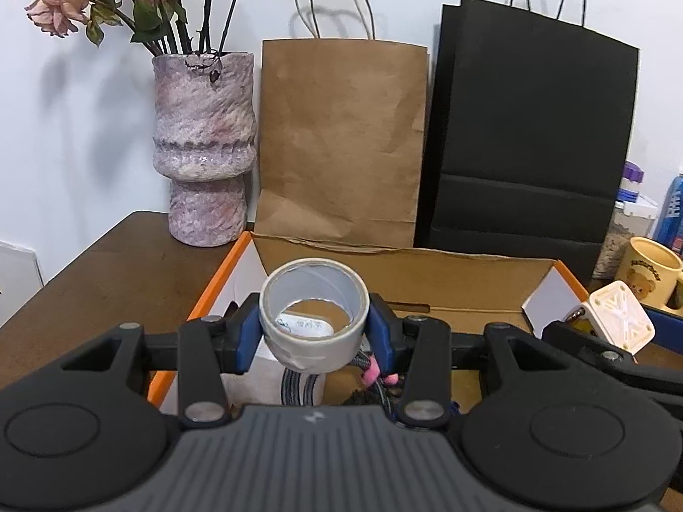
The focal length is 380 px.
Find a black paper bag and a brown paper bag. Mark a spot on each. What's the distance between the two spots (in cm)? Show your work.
Black paper bag: at (534, 96), depth ≈ 35.2 cm
Brown paper bag: at (341, 123), depth ≈ 44.0 cm
Offset in the image plane ≈ 21.3 cm
Depth offset = 44.0 − 35.2 = 8.8 cm
Straight-line distance = √(offset in the image plane² + depth offset²) = √(21.3² + 8.8²) = 23.0 cm
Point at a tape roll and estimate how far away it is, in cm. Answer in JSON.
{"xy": [308, 279], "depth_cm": 15.9}
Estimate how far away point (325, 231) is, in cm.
47.2
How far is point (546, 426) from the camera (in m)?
0.048
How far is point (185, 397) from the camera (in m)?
0.063
